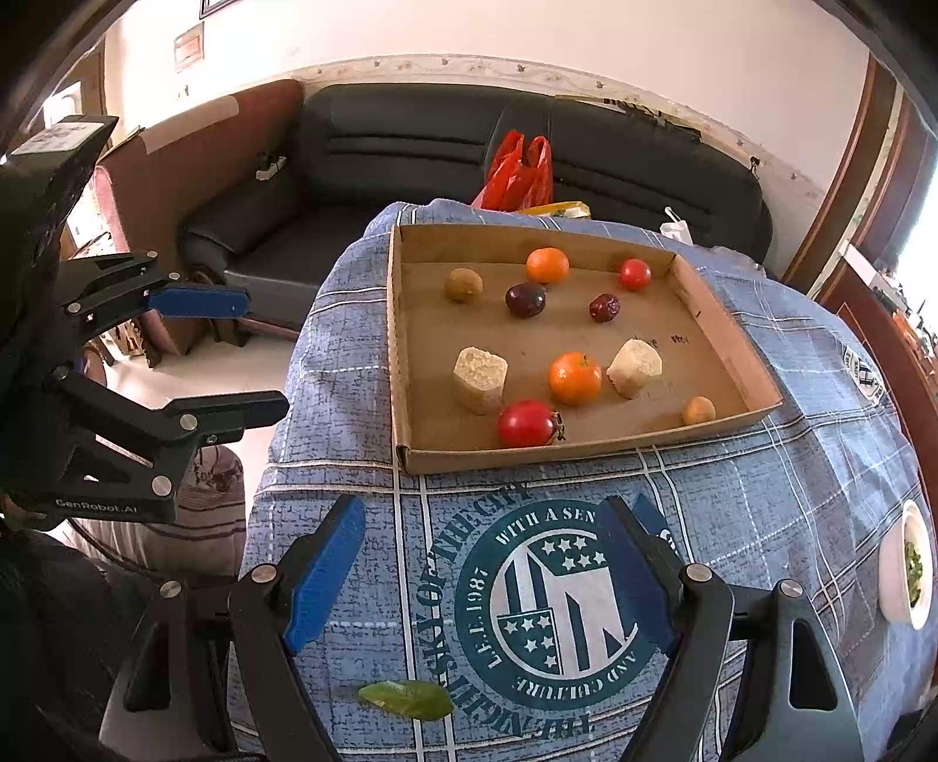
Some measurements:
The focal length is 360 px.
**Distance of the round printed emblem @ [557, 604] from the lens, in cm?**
Maybe 16.2 centimeters.

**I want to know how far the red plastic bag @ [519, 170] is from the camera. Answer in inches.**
Depth: 35.3 inches.

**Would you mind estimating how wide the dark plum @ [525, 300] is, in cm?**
3.1 centimeters wide.

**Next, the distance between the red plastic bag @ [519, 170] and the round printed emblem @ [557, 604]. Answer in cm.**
I get 107.7 centimeters.

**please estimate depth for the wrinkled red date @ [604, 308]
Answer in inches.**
Roughly 10.7 inches from the viewpoint.

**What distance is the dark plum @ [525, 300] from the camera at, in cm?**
25.8 centimeters or so.

